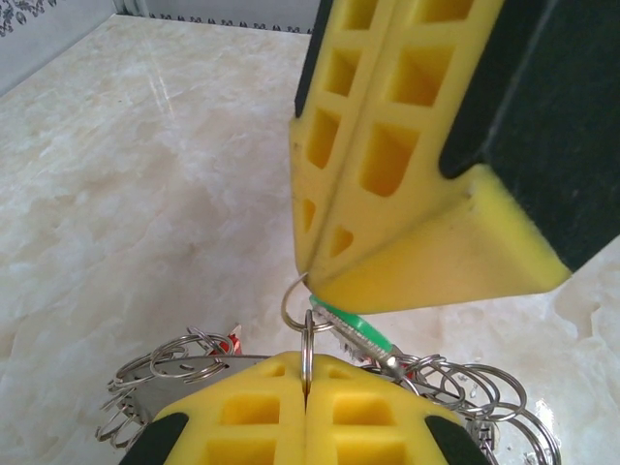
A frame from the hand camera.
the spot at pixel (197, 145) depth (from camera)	390mm
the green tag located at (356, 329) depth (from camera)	93mm
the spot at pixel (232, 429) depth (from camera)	60mm
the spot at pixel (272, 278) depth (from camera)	288mm
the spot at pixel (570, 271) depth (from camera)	60mm
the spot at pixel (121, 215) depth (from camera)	335mm
